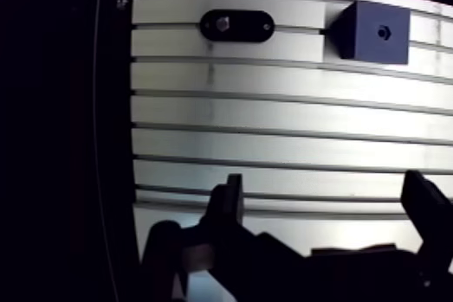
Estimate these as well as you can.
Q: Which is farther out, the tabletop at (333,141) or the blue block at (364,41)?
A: Comparing the blue block at (364,41) and the tabletop at (333,141), the more distant object is the tabletop.
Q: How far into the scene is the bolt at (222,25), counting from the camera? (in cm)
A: The depth of the bolt at (222,25) is 43.3 centimetres.
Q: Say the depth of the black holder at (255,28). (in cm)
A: The depth of the black holder at (255,28) is 43.9 centimetres.
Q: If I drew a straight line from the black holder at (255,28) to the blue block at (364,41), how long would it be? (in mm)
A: The distance from the black holder at (255,28) to the blue block at (364,41) is 150 millimetres.
